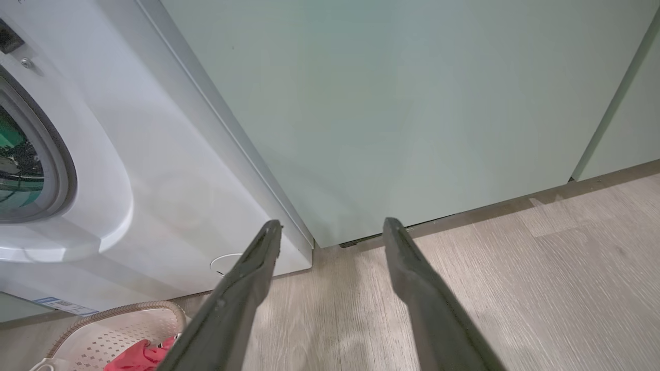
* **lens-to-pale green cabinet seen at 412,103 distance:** 25.1 centimeters
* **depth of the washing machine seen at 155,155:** 25.4 centimeters
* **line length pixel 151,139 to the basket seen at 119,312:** 34.4 centimeters
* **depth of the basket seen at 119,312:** 39.9 centimeters
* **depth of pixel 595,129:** 30.5 centimeters
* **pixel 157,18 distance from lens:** 17.9 centimeters
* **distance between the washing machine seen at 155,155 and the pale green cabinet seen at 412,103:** 26.7 centimeters
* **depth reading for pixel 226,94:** 22.2 centimeters
